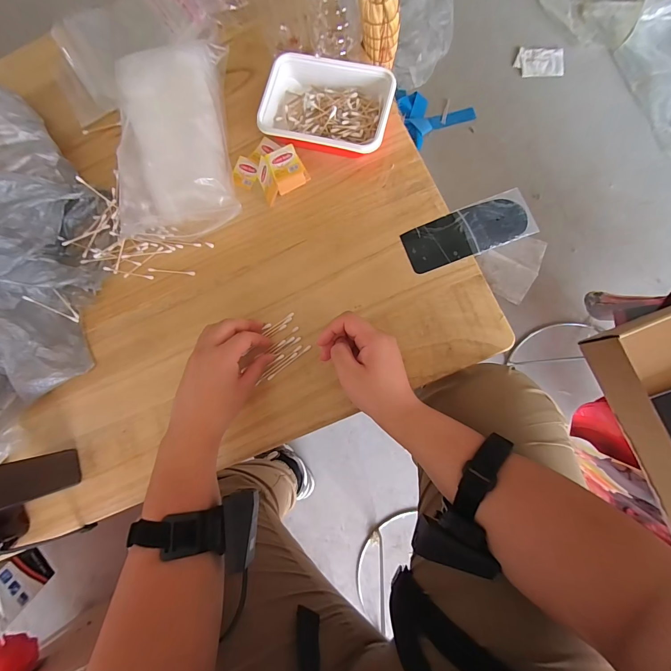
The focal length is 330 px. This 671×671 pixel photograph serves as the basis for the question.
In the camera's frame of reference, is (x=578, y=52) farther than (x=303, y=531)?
Yes

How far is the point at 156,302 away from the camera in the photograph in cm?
46.7

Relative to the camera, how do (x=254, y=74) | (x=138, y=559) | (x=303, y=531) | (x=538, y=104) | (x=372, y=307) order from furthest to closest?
(x=538, y=104)
(x=303, y=531)
(x=254, y=74)
(x=372, y=307)
(x=138, y=559)

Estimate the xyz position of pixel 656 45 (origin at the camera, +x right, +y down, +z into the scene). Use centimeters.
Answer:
(96.0, -86.8, 99.9)

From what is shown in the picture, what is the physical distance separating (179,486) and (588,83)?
1.445 m

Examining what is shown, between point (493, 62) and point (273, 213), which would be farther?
point (493, 62)

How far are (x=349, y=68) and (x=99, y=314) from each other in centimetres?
48.8

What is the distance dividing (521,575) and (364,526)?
669 millimetres

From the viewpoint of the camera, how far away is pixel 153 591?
0.291 meters

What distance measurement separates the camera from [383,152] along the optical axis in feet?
1.519

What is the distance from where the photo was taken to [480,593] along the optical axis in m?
0.334

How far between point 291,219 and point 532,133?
0.908 metres

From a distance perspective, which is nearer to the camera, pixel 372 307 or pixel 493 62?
pixel 372 307

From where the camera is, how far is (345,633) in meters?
0.391

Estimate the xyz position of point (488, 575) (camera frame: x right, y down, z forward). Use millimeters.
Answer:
(135, 212, 295)

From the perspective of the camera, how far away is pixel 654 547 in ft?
0.795

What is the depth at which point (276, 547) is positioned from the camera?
1.432ft

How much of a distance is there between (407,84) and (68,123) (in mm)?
938

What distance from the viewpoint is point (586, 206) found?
2.953 ft

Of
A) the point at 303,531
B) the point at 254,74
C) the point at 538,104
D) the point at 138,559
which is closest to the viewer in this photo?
the point at 138,559

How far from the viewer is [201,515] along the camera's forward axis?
319 millimetres

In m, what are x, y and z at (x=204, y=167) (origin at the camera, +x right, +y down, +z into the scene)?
(-0.177, -0.226, 0.451)

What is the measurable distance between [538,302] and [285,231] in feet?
2.385
